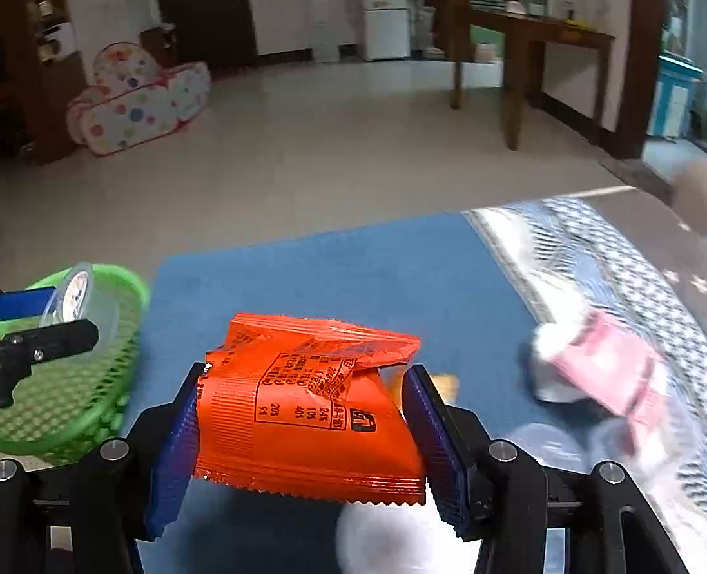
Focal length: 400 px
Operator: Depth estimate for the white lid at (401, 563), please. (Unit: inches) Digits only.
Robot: 6.5
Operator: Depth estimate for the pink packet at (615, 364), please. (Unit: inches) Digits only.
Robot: 8.1
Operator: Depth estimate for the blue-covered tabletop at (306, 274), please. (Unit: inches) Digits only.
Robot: 13.9
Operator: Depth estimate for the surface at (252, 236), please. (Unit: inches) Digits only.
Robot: 61.5
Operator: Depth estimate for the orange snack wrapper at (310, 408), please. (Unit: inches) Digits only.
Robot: 3.8
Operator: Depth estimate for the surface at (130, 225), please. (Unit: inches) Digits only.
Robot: 65.7
